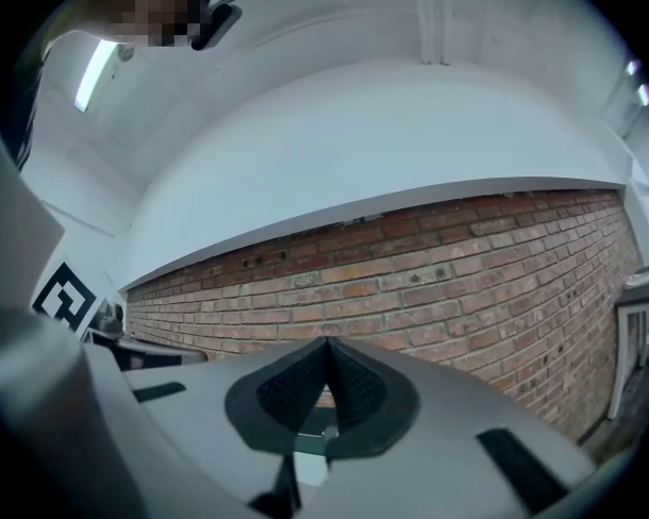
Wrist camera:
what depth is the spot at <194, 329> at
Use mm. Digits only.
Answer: 686
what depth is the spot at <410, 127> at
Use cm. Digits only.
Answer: 47.8
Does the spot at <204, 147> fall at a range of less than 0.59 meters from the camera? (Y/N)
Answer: N.
